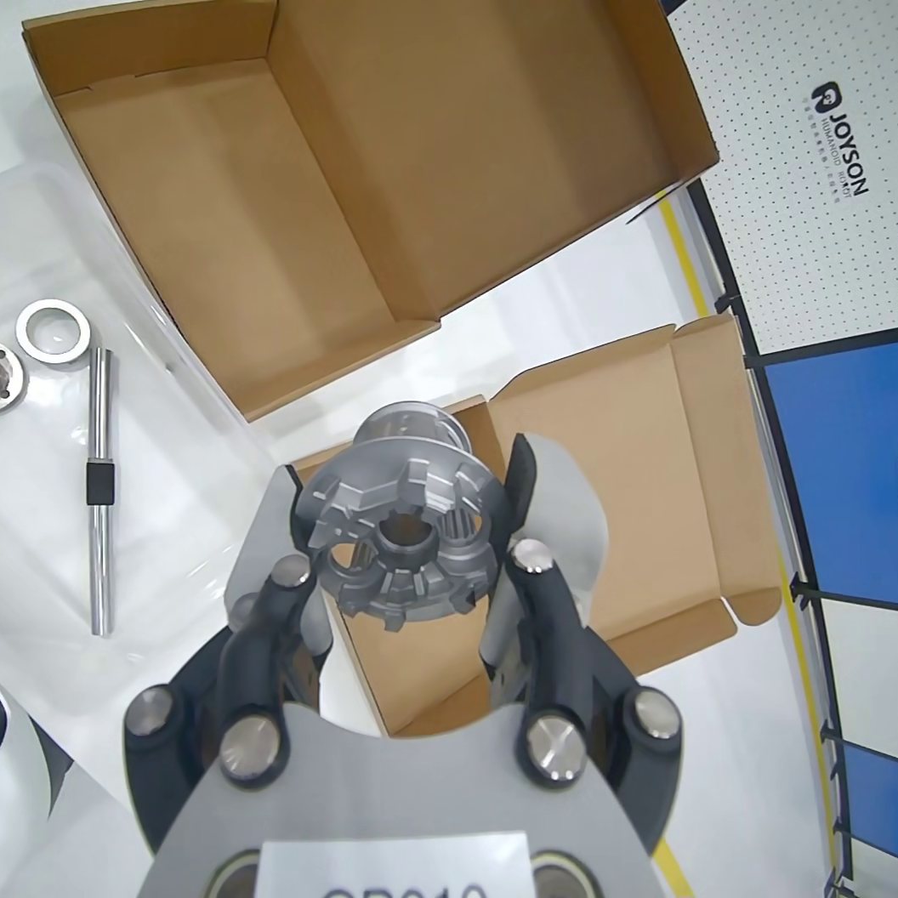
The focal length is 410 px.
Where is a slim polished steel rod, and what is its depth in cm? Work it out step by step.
Position in the image: (99, 502)
Edges: (101, 347), (101, 635)
Size in the image = 635 − 347 = 288 px
Physical size ≈ 22.6 cm
Depth = focal length × physical size ÷ size in the image = 410 × 22.6 ÷ 288 = 32.2 cm
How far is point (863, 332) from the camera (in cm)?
143.7
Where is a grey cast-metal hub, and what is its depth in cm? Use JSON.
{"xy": [399, 526], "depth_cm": 11.2}
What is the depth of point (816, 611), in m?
1.930
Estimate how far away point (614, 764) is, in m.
0.062
